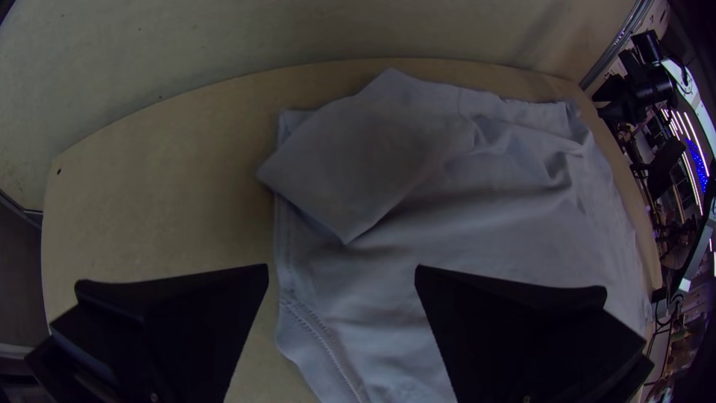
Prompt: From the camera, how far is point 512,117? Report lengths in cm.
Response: 26.9 centimeters.

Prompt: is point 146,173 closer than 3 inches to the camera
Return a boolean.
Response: False

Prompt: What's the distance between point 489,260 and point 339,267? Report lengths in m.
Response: Around 0.121 meters.

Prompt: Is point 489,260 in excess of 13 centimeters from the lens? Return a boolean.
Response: True

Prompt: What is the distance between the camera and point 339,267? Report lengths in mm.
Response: Estimated at 157 millimeters.

